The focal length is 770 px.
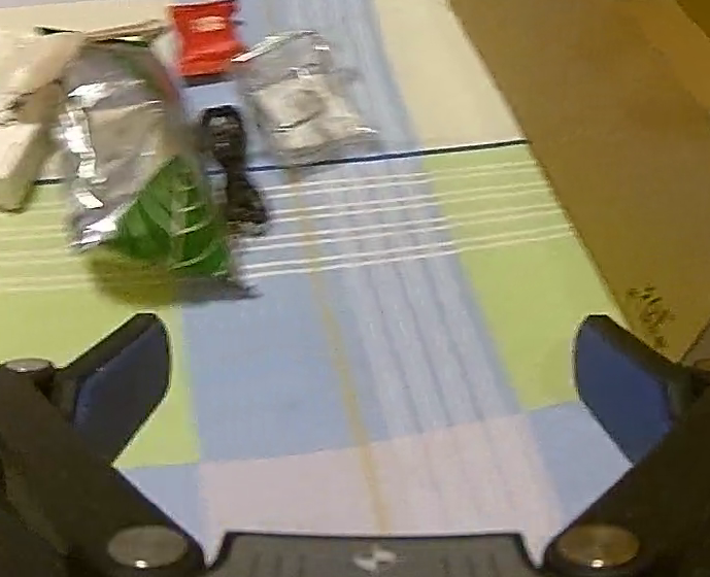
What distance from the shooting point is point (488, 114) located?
0.470m

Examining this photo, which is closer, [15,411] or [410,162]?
[15,411]

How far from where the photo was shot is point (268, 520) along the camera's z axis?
305 millimetres

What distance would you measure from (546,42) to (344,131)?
0.126 metres

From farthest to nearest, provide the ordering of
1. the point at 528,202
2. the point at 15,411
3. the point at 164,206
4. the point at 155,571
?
the point at 528,202
the point at 164,206
the point at 15,411
the point at 155,571

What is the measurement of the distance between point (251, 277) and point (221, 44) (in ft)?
0.548

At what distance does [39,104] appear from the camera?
0.396 meters

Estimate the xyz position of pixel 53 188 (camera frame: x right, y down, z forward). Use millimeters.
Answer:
(-166, -50, 398)

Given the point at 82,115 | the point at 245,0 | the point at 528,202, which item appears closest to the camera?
the point at 82,115

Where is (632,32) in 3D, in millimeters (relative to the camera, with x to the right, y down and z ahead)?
(127, -113, 321)

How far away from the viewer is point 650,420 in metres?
0.110

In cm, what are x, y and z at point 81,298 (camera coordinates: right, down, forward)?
(-13.2, 0.8, 35.9)

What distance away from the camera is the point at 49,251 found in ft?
1.224

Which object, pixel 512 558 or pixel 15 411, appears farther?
pixel 15 411

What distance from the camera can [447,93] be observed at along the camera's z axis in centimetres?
47.8

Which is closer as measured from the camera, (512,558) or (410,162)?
(512,558)

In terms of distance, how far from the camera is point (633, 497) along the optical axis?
0.072m

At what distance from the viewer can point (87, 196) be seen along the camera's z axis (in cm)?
36.0

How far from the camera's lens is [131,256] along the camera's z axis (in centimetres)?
34.1

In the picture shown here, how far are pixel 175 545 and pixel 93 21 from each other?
1.622ft

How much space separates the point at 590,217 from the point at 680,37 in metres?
0.252

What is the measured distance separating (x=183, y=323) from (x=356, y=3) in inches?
11.41

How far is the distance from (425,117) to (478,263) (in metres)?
0.114
